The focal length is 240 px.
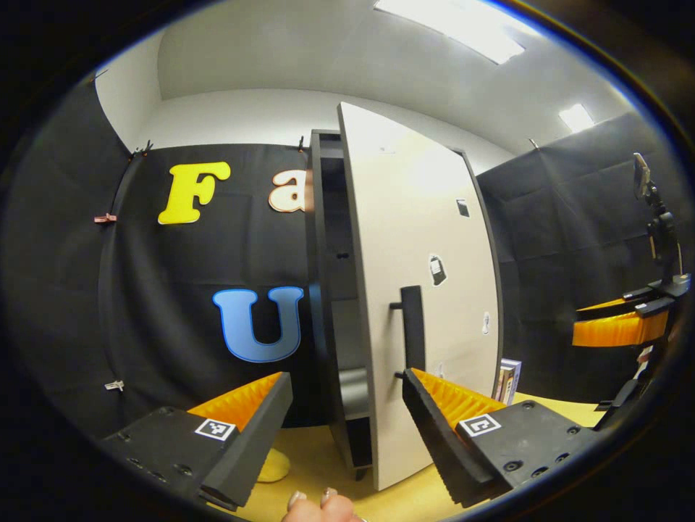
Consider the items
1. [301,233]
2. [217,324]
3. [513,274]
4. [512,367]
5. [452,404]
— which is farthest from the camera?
[513,274]

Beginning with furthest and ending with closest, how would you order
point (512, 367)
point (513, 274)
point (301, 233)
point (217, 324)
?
point (513, 274) → point (301, 233) → point (217, 324) → point (512, 367)

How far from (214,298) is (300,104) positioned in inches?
54.59

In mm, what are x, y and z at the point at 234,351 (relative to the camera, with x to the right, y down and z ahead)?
(-393, 357, 683)

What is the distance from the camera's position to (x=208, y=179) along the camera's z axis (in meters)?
0.794

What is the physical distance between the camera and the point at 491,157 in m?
1.847

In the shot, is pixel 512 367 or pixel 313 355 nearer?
pixel 512 367

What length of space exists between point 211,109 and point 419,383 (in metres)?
1.606

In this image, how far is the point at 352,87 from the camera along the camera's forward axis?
1.375 m

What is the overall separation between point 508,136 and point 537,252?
1.952 m

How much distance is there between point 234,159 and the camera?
2.840 ft

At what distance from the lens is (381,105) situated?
1.472 m

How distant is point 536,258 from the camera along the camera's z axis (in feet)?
3.206

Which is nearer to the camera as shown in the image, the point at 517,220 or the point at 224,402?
the point at 224,402

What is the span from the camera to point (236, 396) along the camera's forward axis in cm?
10.0

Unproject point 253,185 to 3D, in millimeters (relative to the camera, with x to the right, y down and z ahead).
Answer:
(-391, -362, 870)

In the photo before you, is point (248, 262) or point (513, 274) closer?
point (248, 262)

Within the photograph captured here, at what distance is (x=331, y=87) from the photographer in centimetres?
136.2

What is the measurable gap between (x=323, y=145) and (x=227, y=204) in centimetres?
55.7

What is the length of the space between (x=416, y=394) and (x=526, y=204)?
4.831 ft

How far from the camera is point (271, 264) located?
81.3cm

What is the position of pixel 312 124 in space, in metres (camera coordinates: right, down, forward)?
(-0.199, -0.907, 1.128)

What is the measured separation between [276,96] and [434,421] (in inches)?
70.16
